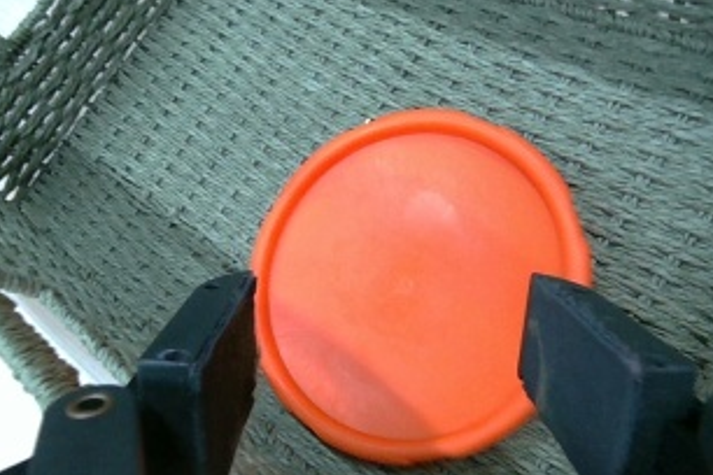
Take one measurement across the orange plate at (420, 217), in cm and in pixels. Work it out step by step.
True size ~ 15.2 cm
Edges: (342, 447), (482, 122)
Apparent size = sqrt((482 - 342)**2 + (447 - 122)**2) = 354 px
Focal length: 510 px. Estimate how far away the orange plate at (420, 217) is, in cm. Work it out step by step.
Distance from the camera = focal length * true size / apparent size = 510 * 15.2 / 354 = 21.9 cm
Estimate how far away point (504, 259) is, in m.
0.211
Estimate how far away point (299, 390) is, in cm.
22.4
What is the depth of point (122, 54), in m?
0.340
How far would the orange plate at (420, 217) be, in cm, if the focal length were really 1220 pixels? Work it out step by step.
Distance from the camera = focal length * true size / apparent size = 1220 * 15.2 / 354 = 52.4 cm
